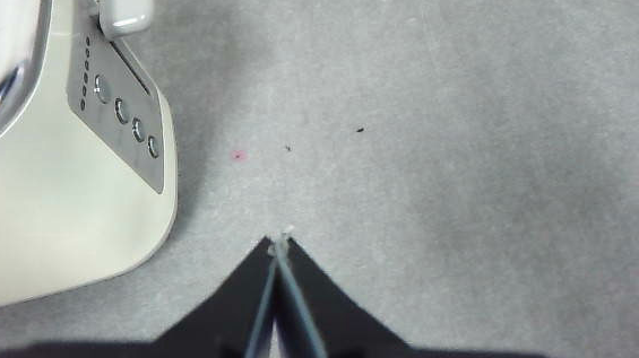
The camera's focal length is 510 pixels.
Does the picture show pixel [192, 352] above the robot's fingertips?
No
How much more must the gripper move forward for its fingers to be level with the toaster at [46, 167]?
Roughly 0.089 m
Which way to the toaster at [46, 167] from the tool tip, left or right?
Left
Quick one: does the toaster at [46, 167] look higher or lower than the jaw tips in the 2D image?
Higher
